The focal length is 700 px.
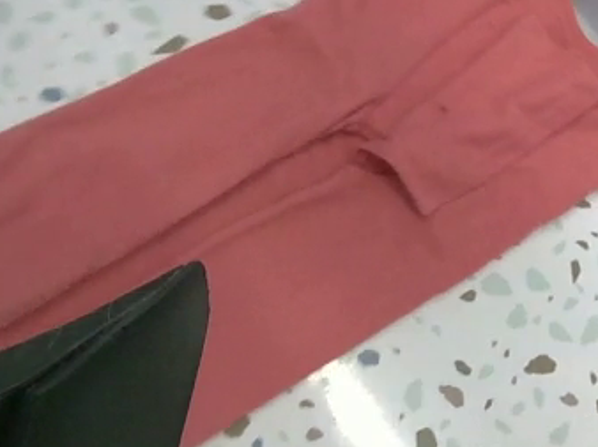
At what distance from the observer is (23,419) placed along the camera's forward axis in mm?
87

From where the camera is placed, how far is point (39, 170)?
513 mm

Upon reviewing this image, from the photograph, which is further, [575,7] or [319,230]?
[575,7]

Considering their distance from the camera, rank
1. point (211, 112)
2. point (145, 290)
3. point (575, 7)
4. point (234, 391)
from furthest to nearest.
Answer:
point (575, 7)
point (211, 112)
point (234, 391)
point (145, 290)

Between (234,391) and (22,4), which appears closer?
(234,391)

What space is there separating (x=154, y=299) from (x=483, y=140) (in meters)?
0.428

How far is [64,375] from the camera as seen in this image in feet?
0.313

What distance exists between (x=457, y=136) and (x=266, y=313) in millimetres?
191

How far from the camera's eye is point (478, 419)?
1.596 ft

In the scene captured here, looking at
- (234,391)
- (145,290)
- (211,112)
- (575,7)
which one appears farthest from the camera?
(575,7)

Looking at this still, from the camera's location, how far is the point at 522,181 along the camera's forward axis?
52.1 cm

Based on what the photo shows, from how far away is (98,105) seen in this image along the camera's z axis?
0.524m

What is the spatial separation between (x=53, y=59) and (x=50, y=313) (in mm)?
185

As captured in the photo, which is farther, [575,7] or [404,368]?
[575,7]

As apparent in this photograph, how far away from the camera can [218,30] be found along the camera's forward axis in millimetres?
548

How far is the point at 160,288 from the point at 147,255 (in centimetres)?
38.1

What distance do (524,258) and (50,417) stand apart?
469 millimetres

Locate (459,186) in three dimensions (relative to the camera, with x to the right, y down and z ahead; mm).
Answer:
(119, -27, 507)

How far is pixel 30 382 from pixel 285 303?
0.411m

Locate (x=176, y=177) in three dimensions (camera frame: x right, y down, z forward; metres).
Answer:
(-0.085, -0.033, 0.515)

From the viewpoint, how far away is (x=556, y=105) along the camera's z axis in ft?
1.719

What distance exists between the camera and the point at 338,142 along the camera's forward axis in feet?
1.731

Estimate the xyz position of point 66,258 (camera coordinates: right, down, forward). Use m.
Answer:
(-0.154, 0.023, 0.500)
